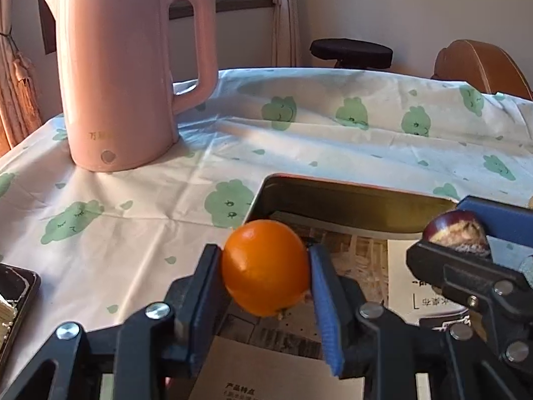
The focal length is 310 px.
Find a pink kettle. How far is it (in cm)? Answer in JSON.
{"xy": [122, 105], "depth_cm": 28.5}
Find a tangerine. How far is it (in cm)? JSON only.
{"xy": [263, 261], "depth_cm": 10.6}
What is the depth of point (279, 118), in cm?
38.0
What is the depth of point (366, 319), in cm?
7.4
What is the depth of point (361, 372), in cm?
6.4
